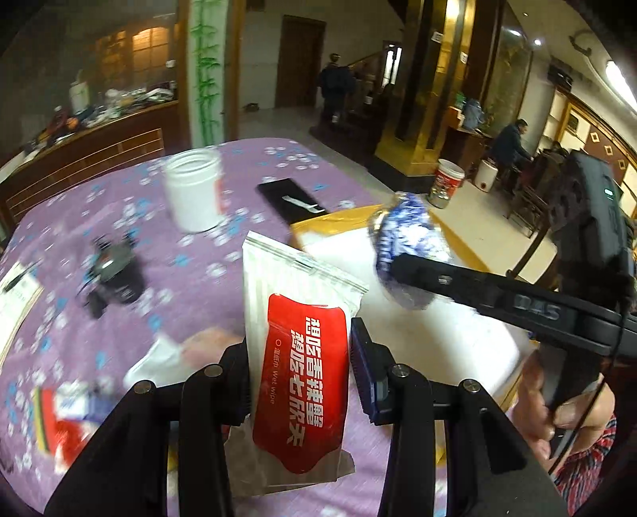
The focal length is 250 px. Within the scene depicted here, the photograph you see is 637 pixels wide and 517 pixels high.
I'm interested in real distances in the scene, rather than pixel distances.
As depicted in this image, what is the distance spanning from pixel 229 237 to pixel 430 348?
305 mm

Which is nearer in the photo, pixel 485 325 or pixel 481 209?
pixel 485 325

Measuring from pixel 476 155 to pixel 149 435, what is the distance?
336.5 cm

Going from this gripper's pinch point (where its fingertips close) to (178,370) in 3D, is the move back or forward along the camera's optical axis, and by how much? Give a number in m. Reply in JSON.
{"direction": "forward", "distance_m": 0.039}

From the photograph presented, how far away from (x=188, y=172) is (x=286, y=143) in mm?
425

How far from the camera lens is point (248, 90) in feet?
11.833

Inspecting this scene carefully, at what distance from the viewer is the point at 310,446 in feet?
0.259

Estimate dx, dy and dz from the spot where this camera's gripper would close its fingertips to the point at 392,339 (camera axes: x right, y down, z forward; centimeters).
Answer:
(9.6, 5.1, 11.8)

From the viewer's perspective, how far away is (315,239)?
1.039 ft

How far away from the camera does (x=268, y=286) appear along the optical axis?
113mm

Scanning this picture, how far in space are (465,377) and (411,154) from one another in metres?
2.048

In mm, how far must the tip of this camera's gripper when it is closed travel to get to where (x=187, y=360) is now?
116

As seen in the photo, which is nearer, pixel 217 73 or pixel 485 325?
pixel 485 325

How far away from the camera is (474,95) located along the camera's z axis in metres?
1.781

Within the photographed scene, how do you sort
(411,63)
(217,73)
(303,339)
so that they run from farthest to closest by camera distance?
(411,63) → (217,73) → (303,339)

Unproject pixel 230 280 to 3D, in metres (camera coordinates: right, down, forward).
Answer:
(-0.091, 0.024, 0.289)

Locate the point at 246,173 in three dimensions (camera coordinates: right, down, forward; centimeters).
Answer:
(-12.7, -18.7, 49.3)

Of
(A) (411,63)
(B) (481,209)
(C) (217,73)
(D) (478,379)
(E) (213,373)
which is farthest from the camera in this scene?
(B) (481,209)

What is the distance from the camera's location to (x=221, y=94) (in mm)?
1030

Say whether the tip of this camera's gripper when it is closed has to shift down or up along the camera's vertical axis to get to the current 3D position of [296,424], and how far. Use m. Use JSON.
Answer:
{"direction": "down", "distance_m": 0.030}

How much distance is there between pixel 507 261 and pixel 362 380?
2357 mm

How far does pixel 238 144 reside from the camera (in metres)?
0.600

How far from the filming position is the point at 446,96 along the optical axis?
1465 mm

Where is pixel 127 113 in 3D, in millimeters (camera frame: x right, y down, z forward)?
(-792, -656, 722)

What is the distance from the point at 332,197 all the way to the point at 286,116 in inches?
160.32

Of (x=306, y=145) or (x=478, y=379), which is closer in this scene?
(x=478, y=379)

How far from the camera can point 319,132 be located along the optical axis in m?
2.999
